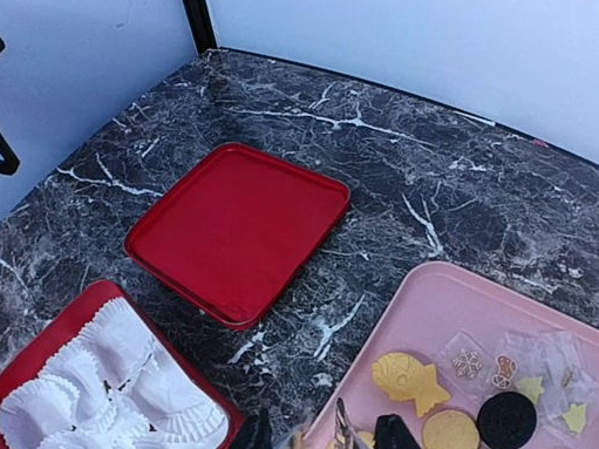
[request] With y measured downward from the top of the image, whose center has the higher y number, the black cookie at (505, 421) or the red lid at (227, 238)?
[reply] The black cookie
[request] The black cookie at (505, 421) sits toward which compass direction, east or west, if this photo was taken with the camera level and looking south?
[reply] West
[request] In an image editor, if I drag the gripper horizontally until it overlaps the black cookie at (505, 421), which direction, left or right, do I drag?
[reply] Right
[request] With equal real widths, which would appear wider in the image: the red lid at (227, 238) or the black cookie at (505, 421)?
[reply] The black cookie
